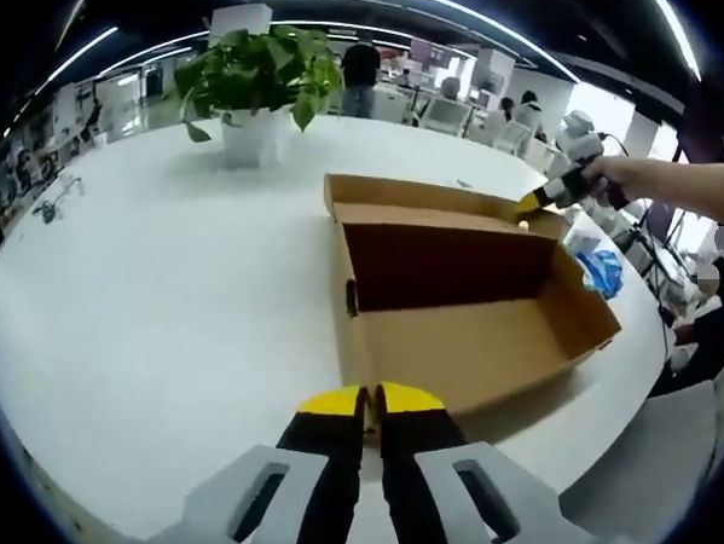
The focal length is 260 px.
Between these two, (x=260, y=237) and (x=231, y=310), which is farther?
(x=260, y=237)

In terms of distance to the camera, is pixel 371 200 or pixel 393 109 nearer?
pixel 371 200

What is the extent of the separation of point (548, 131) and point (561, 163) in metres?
1.221

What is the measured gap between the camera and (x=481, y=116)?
2954mm

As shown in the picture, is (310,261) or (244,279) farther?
(310,261)

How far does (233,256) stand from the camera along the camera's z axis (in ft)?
0.923

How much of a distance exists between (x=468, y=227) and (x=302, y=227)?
215 millimetres

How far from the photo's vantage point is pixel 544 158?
332.5 cm

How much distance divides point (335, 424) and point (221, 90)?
461 millimetres

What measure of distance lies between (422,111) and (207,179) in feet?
8.051

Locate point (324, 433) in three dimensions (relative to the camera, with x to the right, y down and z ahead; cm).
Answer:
(-1.3, 5.4, 7.2)

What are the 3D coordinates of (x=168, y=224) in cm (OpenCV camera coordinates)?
(-29.9, -7.3, 30.6)

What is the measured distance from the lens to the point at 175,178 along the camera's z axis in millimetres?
406

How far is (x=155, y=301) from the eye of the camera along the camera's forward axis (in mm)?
215

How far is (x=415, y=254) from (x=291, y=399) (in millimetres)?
166

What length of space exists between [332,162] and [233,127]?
8.95 inches

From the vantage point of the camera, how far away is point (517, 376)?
20.3cm

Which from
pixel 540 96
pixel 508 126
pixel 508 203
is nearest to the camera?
pixel 508 203

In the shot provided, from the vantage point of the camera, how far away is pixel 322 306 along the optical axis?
0.830ft

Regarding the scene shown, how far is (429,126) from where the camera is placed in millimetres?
2229

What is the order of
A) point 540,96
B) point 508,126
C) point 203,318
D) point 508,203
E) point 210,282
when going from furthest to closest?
1. point 540,96
2. point 508,126
3. point 508,203
4. point 210,282
5. point 203,318

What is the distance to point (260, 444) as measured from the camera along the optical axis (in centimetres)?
15.0

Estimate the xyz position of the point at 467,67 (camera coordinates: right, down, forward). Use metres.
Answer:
(1.957, -3.930, 3.390)
